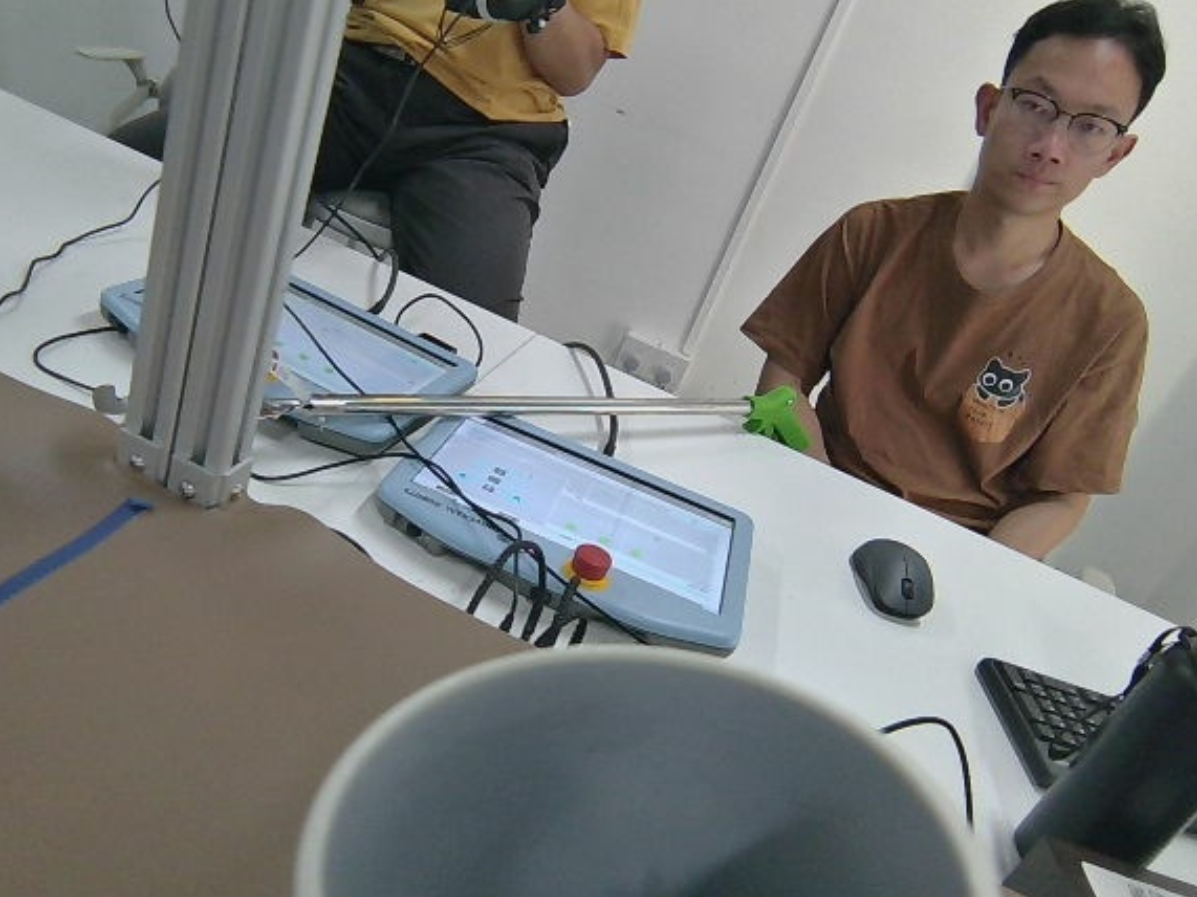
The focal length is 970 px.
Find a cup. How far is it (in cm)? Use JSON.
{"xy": [585, 805], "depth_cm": 16.2}
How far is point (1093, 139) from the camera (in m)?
1.159
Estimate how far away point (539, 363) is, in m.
1.121
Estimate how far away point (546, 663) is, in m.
0.153
